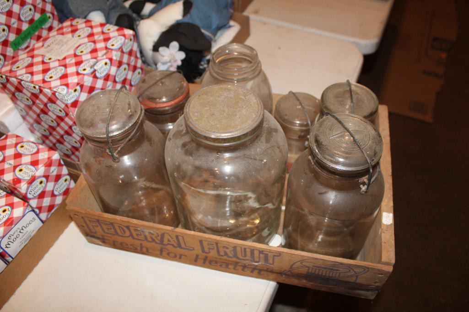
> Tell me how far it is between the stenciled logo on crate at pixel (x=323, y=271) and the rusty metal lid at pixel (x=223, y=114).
Roughly 251 millimetres.
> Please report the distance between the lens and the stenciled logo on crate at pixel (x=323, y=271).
Roughly 679 millimetres.
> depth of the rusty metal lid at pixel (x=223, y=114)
Roughly 633 millimetres.
